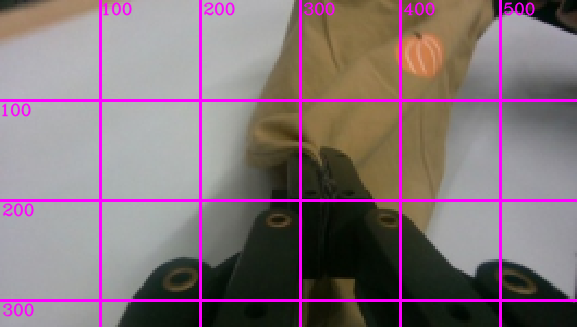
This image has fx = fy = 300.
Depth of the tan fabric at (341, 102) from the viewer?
15.1 centimetres

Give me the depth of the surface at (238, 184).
20.8 centimetres

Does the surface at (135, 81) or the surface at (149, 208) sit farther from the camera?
the surface at (135, 81)

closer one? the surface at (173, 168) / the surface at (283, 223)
the surface at (283, 223)

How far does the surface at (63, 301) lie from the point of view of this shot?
15.4 centimetres

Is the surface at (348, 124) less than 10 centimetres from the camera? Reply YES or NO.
NO

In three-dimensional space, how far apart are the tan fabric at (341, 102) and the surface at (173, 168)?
12.6 centimetres

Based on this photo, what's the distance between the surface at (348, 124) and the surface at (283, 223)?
9.0 centimetres

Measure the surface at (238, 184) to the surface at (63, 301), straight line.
11.5 centimetres

